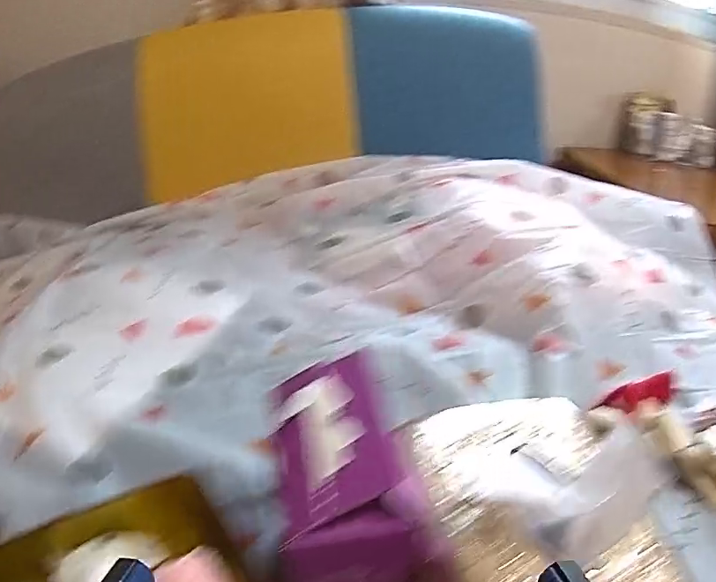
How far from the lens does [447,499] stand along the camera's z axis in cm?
24.2

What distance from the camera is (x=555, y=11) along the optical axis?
1.21 meters

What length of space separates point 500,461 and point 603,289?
1.191ft

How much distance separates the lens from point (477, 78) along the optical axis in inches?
38.73

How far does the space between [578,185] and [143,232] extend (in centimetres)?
71.5

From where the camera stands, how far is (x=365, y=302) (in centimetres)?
66.8

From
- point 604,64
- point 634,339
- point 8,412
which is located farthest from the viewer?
point 604,64

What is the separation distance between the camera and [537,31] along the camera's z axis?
1228mm

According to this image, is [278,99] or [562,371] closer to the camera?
[562,371]

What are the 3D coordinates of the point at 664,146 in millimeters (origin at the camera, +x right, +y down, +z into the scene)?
(821, -436, 1281)

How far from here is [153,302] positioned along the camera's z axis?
1.926 feet

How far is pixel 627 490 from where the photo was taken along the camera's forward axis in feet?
0.62

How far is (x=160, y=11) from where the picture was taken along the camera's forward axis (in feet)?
3.48

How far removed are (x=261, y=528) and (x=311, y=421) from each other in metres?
0.14

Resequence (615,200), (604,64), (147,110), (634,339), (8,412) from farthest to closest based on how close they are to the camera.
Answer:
(604,64)
(147,110)
(615,200)
(634,339)
(8,412)

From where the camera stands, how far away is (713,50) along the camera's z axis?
126.9cm

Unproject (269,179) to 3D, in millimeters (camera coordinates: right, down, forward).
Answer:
(-156, -205, 958)

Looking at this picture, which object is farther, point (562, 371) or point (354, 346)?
point (354, 346)

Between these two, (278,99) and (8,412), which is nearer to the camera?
(8,412)

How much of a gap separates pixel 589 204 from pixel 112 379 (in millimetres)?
739

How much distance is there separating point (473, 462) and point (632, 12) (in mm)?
1517

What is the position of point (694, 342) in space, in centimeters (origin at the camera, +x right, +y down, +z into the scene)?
(39.2, 4.0, 54.4)

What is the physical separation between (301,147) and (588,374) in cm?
68.2
